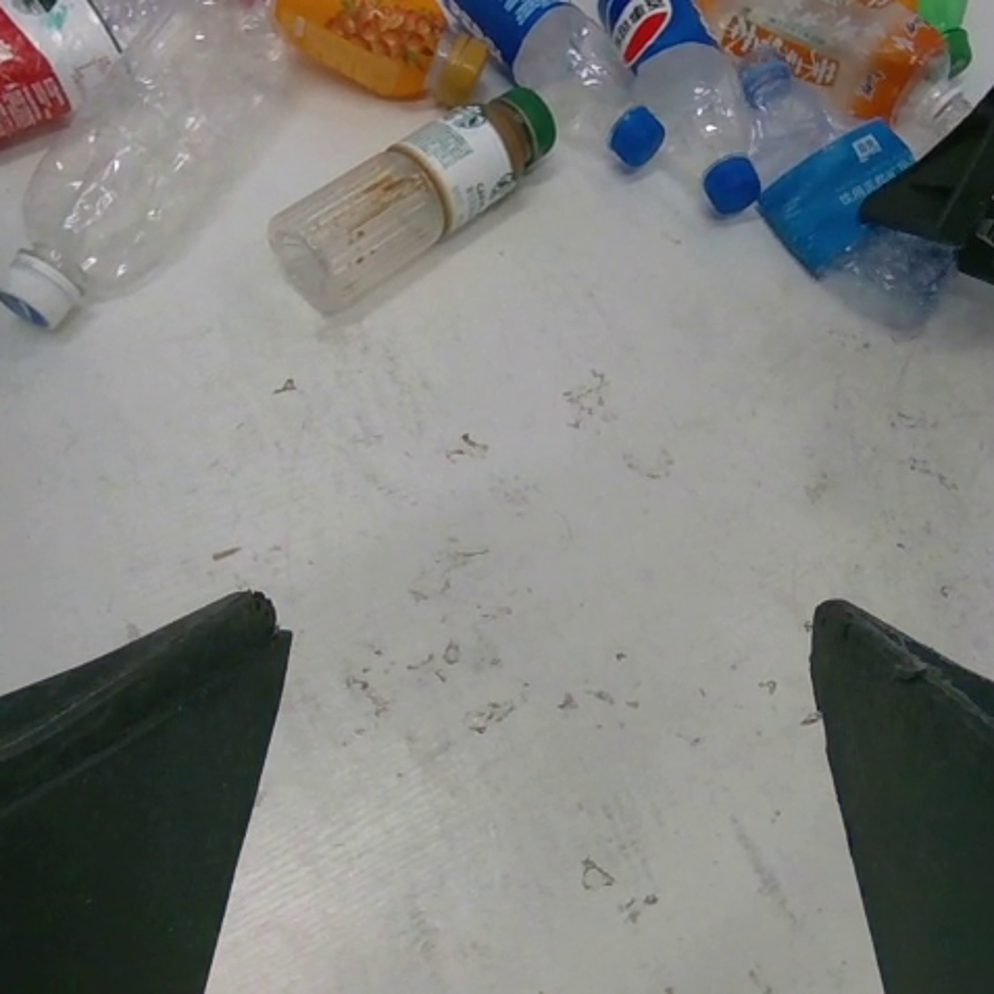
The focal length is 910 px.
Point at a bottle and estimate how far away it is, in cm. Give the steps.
Pixel: (346, 238)
Opposite edges: (390, 146), (445, 237)
Size in pixels = sqrt((445 - 390)^2 + (237 - 146)^2) = 106 px
True size ≈ 5.2 cm
Distance from the camera = focal length * true size / size in pixels = 910 * 5.2 / 106 = 44.6 cm
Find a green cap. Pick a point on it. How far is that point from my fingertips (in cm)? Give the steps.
Where the fingertips would meet: at (541, 613), depth ≈ 14.9 cm
Green cap: at (542, 134), depth ≈ 50.1 cm
Forward = object depth - fingertip depth = 50.1 - 14.9 = 35.2 cm
Right of the fingertips ≈ -1.1 cm
Down from the fingertips ≈ -22.7 cm
Distance = sqrt(forward^2 + right^2 + down^2) = sqrt(35.2^2 + (-1.1)^2 + (-22.7)^2) = 41.9 cm
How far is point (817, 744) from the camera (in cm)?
40.8
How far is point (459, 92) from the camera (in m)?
0.526
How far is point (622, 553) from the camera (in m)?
0.436
